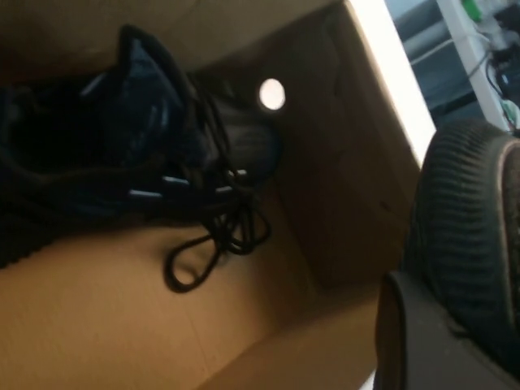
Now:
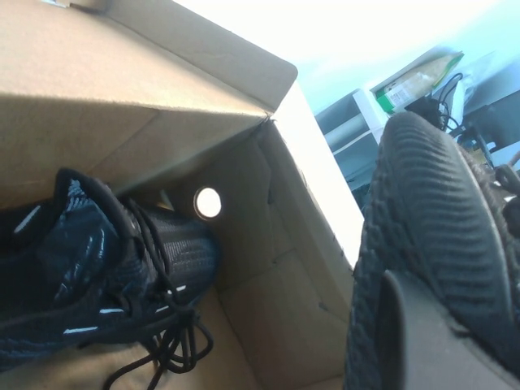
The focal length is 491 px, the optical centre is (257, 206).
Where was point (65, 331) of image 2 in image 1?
[130, 192]
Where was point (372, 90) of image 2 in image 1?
out of view
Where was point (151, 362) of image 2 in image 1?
[212, 241]
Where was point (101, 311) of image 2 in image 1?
[164, 178]
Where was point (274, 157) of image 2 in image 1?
[343, 42]
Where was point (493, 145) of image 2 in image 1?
out of view
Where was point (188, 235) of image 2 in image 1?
[249, 121]
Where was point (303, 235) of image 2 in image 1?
[369, 128]
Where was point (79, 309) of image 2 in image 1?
[142, 171]
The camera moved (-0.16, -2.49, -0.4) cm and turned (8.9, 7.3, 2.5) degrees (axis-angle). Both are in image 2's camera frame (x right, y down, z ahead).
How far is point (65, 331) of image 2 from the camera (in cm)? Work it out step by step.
Same point in image 1: (130, 192)
Lens distortion: small
Without the rotation = (130, 192) rotated by (-8.9, -7.3, -2.5) degrees = (60, 277)
Disparity in y = 277 − 331 = -54 px
Pixels from centre = 277 − 206 = 71 px
Depth = (focal length × move down − pixels from centre × move ahead) ÷ disparity = (491 × (-2.49) − 71 × (-0.4)) ÷ (-54) = (-1222.59 − (-28.4)) ÷ (-54) = -1194.19 ÷ (-54) = 22.1 cm
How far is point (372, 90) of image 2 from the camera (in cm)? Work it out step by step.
Same point in image 1: out of view, so can't triangulate
Estimated depth ≈ 133.8 cm
